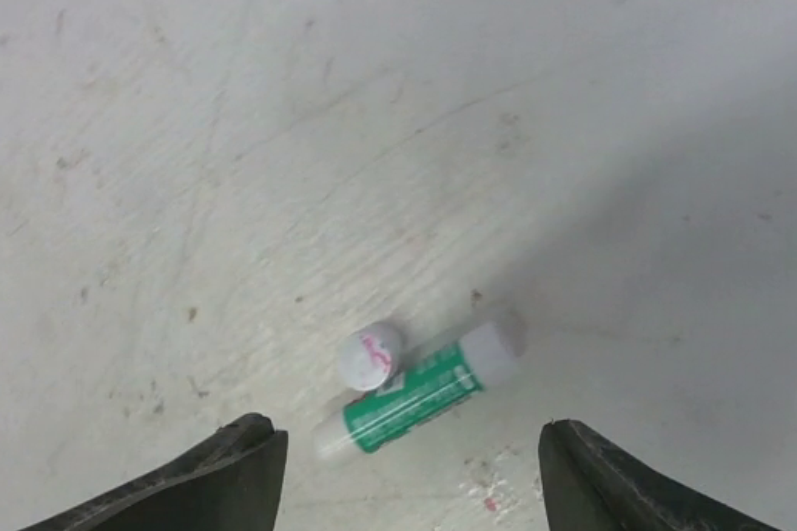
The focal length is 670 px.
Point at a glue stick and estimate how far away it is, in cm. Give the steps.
Location: (469, 366)
Opposite edges: (407, 369), (432, 417)
Size in the image = sqrt((432 - 407)**2 + (417 - 369)**2) = 54 px
Physical size ~ 1.8 cm
Distance from the camera = focal length * physical size / size in the image = 670 * 1.8 / 54 = 22.3 cm
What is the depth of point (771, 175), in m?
0.21
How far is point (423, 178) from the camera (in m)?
0.23
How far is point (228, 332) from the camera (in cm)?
25.0
